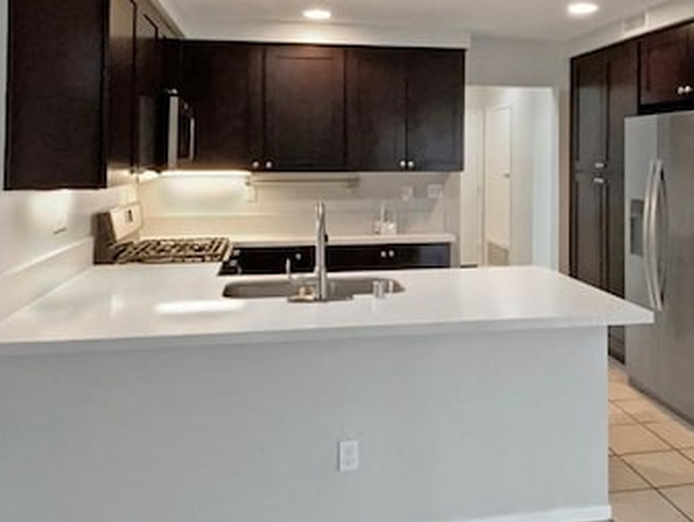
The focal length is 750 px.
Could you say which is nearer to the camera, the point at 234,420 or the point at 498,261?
the point at 234,420

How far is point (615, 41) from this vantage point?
15.5 feet

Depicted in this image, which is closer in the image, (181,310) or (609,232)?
(181,310)

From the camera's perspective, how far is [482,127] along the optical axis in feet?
29.7

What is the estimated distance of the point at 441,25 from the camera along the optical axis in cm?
481

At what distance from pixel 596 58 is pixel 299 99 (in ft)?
6.74

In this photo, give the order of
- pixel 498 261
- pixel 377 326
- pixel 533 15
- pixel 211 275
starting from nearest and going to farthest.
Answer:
pixel 377 326
pixel 211 275
pixel 533 15
pixel 498 261

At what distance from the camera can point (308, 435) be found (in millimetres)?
2682

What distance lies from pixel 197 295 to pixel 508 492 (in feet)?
4.71

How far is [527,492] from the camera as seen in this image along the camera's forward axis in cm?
282

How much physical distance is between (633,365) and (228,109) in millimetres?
3034

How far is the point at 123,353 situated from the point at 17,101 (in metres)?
0.93

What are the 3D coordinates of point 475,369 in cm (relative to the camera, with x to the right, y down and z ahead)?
(49, 41, 276)

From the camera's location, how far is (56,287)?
3.22m

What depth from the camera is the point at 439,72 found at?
5.03 m

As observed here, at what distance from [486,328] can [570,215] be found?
133 inches

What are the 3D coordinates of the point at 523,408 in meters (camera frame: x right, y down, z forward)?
(0.68, 0.57, 2.80)

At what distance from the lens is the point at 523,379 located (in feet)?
9.16

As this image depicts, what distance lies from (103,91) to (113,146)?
0.69 ft

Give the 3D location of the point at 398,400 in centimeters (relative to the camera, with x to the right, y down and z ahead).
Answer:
(19, 51, 273)

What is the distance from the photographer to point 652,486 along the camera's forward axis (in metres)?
3.14

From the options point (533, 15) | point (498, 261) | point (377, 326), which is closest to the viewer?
point (377, 326)
